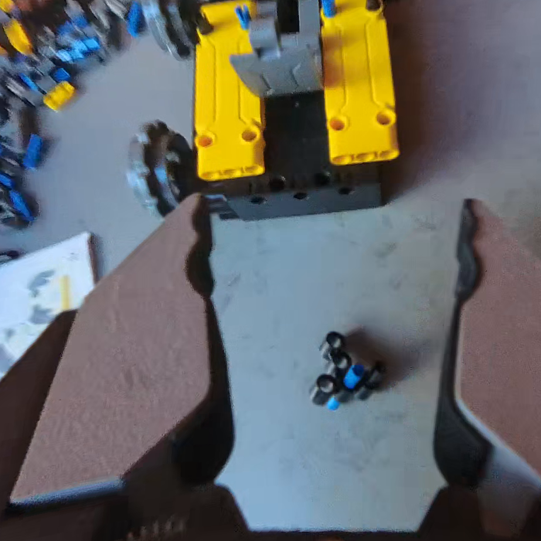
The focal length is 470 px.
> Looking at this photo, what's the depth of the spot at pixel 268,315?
187 mm
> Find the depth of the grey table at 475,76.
180 mm
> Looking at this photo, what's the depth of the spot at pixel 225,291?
196 mm
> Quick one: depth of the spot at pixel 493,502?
66 mm
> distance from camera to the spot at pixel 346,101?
161 mm
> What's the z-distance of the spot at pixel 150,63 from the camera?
240 mm
